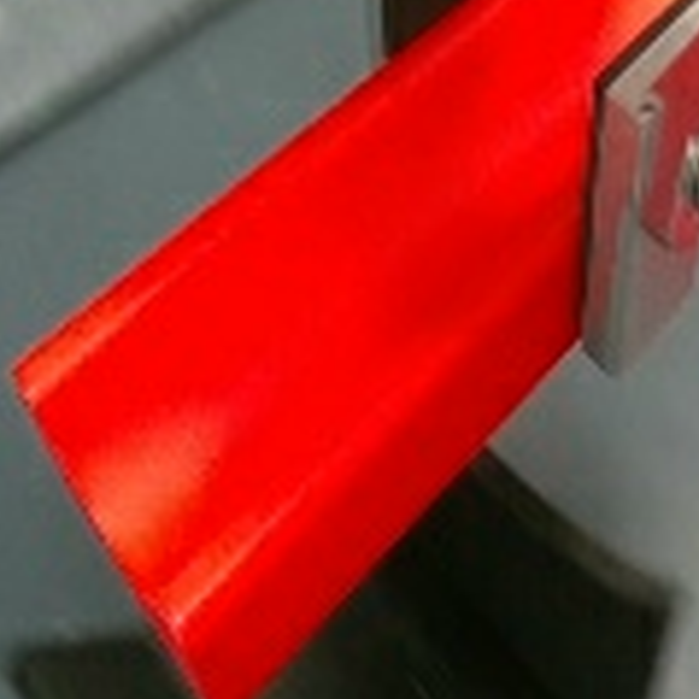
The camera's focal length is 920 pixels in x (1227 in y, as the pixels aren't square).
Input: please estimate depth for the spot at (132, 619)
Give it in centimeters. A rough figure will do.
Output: 28 cm
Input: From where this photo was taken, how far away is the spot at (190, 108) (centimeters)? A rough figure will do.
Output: 38 cm
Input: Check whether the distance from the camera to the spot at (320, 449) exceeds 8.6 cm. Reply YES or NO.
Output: YES
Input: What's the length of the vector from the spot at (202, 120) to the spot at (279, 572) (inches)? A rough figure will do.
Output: 11 in
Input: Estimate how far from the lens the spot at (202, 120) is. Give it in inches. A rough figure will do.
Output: 15 in
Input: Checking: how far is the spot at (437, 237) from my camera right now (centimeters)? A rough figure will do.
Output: 14 cm
